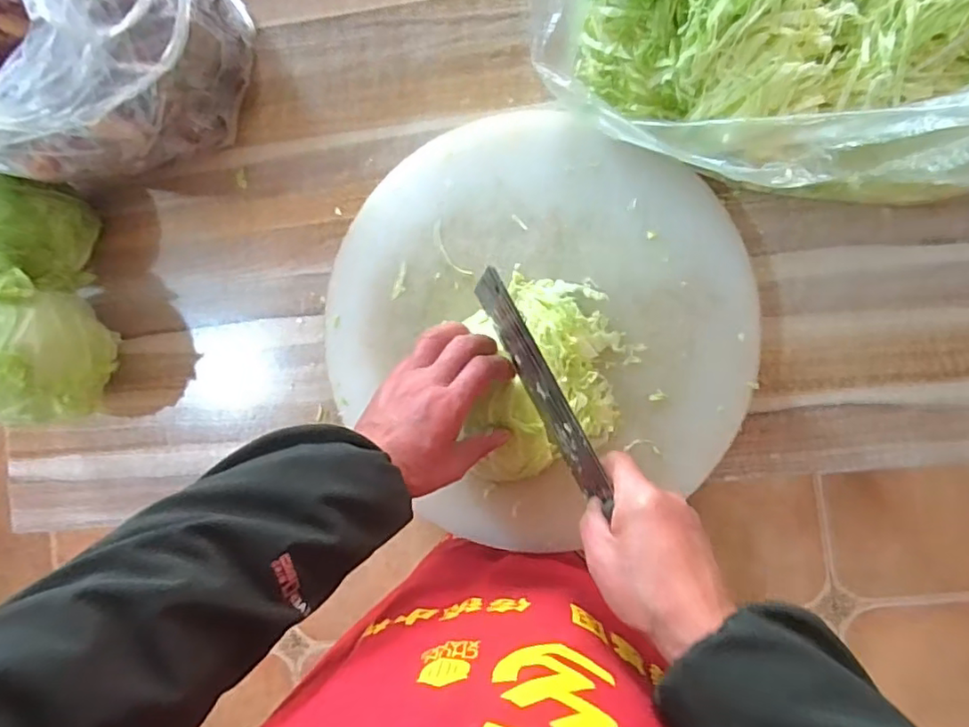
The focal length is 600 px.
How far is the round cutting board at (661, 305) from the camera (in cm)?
56.5
